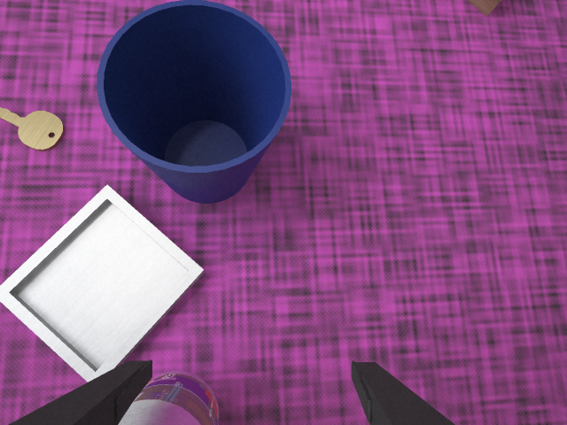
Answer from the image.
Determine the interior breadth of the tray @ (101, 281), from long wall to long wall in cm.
6.9cm

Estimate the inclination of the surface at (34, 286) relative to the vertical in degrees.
90°

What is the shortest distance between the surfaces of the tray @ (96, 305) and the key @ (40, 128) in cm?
4.9cm

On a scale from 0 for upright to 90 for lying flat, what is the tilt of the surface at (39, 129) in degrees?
90°

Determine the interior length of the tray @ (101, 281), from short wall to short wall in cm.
7.7cm

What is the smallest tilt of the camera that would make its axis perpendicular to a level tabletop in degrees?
15°

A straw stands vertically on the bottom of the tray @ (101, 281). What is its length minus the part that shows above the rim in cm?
0.8cm

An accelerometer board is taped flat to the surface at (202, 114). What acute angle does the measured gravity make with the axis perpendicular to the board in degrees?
82°

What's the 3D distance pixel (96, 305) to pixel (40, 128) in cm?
12.4cm

